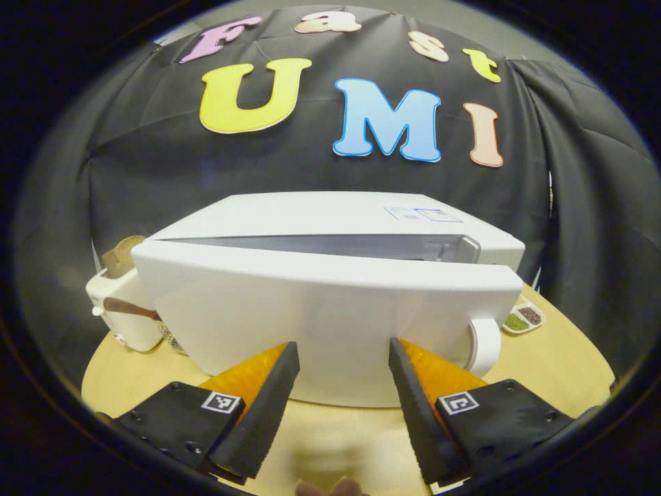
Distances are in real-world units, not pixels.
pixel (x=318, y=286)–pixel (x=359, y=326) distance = 4.6 centimetres
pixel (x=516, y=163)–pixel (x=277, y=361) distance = 105.3 centimetres
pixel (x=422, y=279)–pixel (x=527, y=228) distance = 96.1 centimetres
